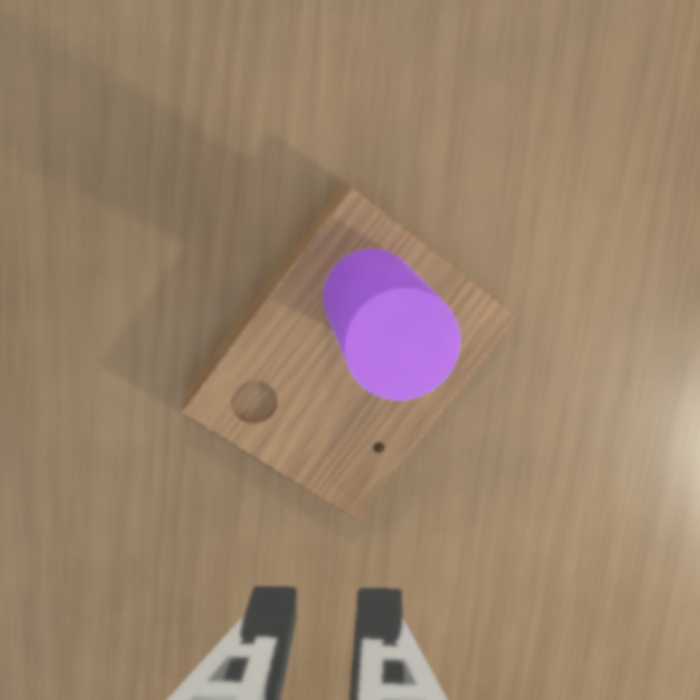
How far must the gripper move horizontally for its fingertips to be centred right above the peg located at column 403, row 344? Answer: 38 mm.
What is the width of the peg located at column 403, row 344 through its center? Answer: 31 mm.
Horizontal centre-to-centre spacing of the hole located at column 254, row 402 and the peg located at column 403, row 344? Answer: 51 mm.
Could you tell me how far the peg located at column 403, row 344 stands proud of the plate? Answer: 54 mm.
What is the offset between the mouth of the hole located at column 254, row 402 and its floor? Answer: 4 mm.
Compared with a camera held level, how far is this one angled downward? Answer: 71°.
